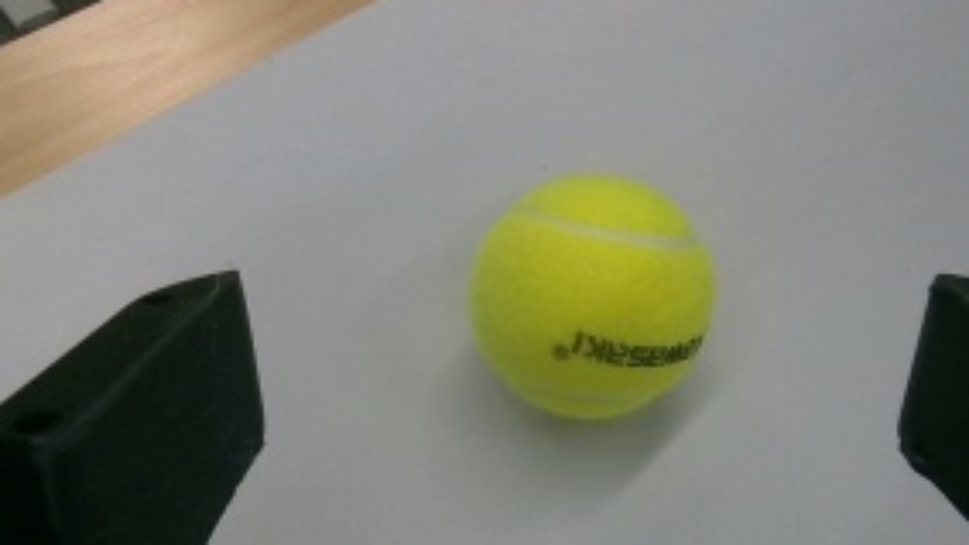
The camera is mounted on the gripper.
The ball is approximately 63 millimetres in width.
